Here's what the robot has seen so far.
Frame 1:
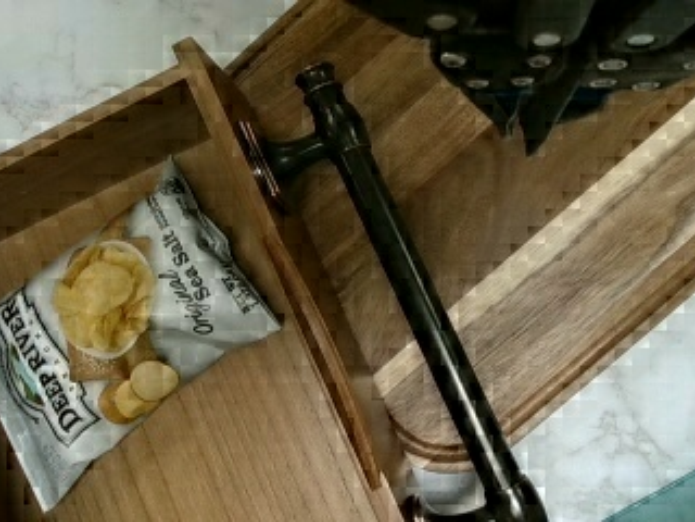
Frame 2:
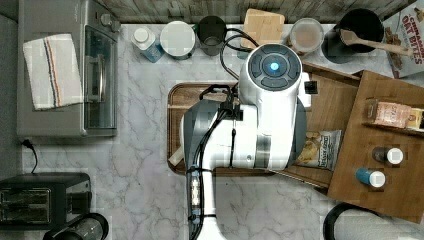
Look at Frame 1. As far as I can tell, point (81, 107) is nineteen inches from the camera.
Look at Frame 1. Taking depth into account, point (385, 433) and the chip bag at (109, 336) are seven inches apart.
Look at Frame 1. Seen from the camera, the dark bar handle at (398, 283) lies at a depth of fourteen inches.
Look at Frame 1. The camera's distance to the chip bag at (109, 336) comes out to sixteen inches.
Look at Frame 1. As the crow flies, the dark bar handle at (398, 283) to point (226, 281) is four inches.
